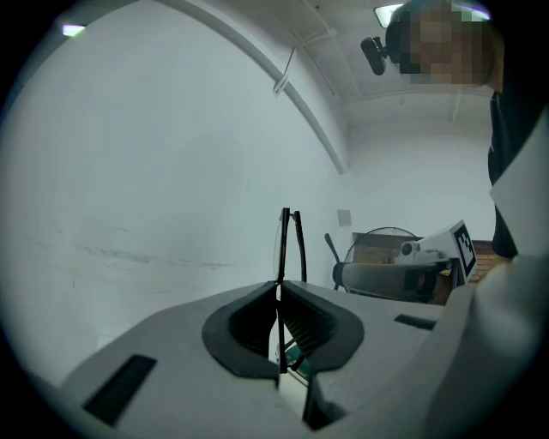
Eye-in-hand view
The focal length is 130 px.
The distance between the lens and point (231,255) is 47.7 cm.
The direct distance between point (323,183) and point (288,120) works out to 62.1 cm.
Point (288,120) is at a depth of 70.8 cm.
From the lens, point (225,205) is about 45.4 cm away.
From the camera's viewpoint, the closer of point (201,236) and point (369,174) is point (201,236).
